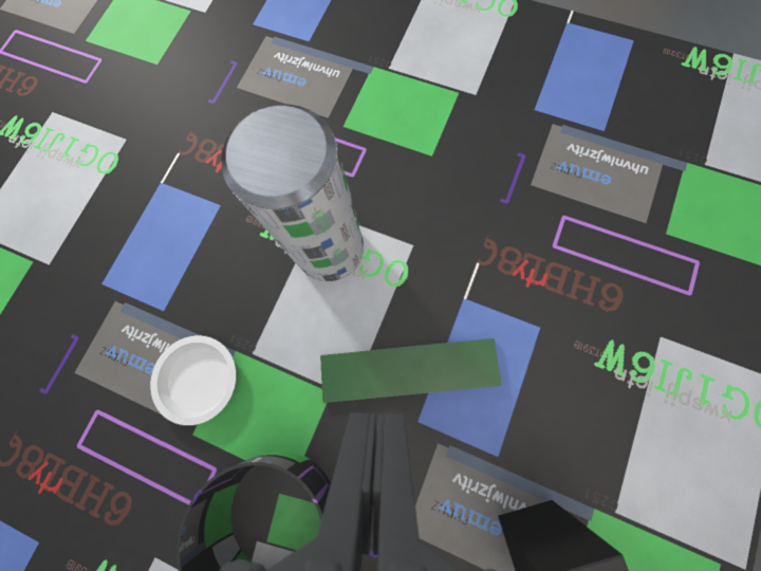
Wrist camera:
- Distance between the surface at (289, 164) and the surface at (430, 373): 16.9 cm
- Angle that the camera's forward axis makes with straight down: 14 degrees
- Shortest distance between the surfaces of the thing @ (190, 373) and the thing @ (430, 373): 5.9 cm
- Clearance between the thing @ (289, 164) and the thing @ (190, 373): 7.7 cm
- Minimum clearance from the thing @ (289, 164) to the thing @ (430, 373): 5.3 cm
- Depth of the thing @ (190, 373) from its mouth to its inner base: 0.8 cm
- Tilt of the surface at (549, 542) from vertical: 0 degrees
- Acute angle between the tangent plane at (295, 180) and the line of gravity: 90 degrees
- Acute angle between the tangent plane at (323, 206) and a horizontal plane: 90 degrees
